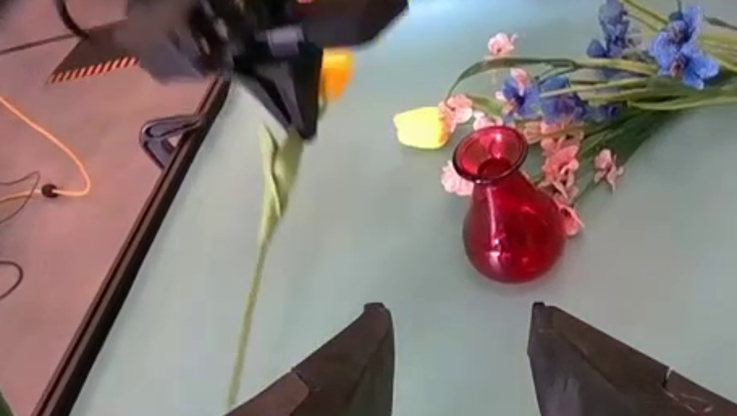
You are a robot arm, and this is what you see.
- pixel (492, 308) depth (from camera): 34 cm.
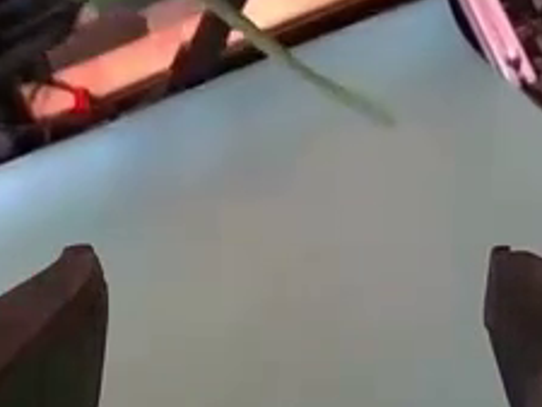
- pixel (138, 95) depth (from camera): 64 cm.
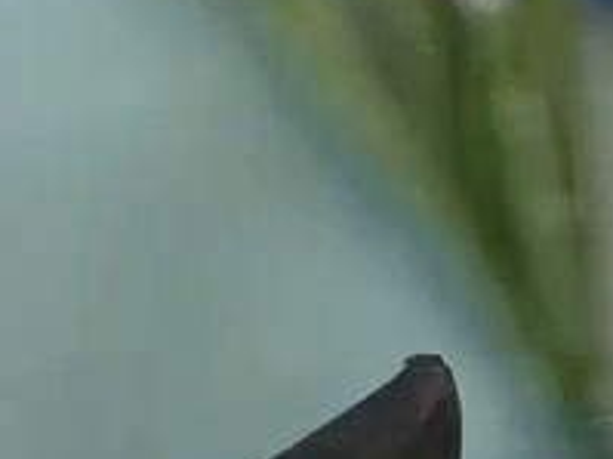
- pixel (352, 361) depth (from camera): 15 cm.
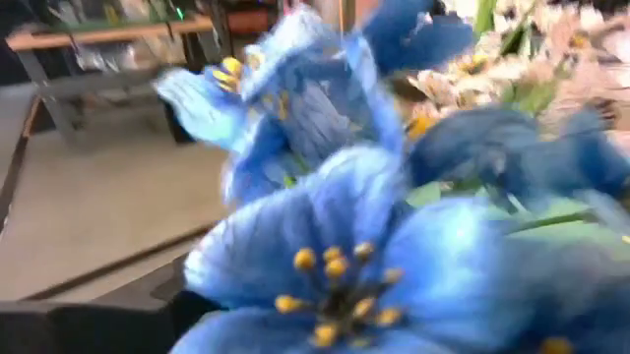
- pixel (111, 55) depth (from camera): 288 cm.
